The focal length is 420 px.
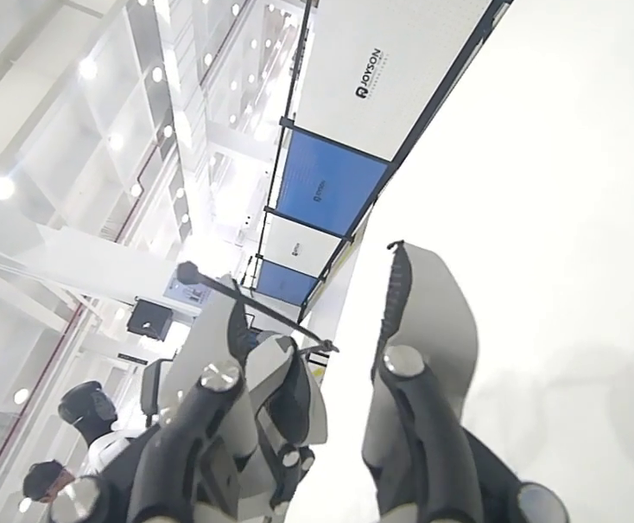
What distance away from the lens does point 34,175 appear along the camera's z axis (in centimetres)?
441.4

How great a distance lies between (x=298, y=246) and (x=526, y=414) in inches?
169.96

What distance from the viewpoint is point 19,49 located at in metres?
4.097

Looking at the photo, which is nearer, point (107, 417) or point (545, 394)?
point (545, 394)

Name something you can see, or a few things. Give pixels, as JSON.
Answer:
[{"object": "thin black plastic zip tie", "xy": [189, 275]}]

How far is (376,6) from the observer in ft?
7.381

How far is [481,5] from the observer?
2140mm

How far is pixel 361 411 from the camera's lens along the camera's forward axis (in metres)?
0.404

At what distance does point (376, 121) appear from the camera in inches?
112.67

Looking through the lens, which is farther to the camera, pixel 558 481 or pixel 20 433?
pixel 20 433

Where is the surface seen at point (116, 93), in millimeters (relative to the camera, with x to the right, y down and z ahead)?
(-2522, -2109, 5079)

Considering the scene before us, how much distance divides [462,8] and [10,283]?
5.160m

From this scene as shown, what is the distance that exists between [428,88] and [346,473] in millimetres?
2658

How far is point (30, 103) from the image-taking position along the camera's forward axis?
13.146 ft

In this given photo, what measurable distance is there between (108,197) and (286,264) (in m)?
2.752

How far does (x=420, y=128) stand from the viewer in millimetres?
2842

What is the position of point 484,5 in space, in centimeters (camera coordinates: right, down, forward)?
(89.1, -133.3, 213.9)

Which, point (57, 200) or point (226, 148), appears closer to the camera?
point (57, 200)
